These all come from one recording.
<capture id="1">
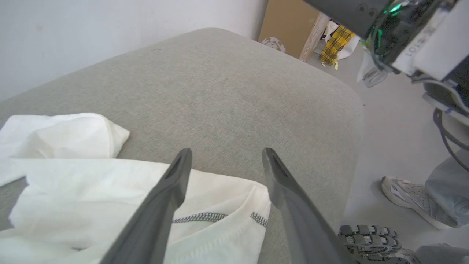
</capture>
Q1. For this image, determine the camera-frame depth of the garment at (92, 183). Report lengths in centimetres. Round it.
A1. about 17 centimetres

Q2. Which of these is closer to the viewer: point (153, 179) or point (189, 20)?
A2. point (153, 179)

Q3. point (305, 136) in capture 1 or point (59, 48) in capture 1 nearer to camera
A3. point (305, 136) in capture 1

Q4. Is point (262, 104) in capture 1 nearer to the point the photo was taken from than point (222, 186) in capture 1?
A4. no

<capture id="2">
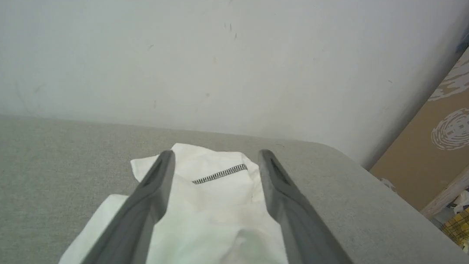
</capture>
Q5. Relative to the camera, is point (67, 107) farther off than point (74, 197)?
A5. yes

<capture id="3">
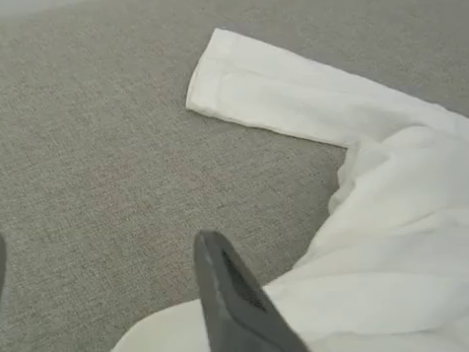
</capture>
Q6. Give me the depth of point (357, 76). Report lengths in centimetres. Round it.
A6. about 39 centimetres

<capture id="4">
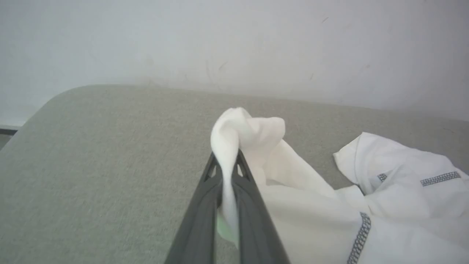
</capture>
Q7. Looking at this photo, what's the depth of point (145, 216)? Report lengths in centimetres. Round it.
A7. about 19 centimetres

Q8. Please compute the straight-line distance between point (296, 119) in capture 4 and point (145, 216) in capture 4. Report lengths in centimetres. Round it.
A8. about 28 centimetres

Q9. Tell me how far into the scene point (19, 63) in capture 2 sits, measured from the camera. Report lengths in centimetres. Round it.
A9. about 37 centimetres

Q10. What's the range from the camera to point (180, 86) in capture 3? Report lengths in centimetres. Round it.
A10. about 32 centimetres

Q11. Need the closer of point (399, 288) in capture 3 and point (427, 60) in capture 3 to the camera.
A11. point (399, 288) in capture 3

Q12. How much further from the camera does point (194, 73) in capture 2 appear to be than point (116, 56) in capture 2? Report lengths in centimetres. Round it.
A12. about 8 centimetres

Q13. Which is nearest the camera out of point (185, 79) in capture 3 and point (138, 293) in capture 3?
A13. point (138, 293) in capture 3

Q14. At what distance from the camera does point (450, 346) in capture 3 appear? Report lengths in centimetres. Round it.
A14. about 20 centimetres

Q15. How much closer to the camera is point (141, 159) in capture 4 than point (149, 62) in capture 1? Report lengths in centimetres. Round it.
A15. 12 centimetres

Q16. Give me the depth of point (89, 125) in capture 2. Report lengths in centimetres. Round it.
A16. about 34 centimetres

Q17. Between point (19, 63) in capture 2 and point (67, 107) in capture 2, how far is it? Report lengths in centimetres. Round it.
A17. about 12 centimetres

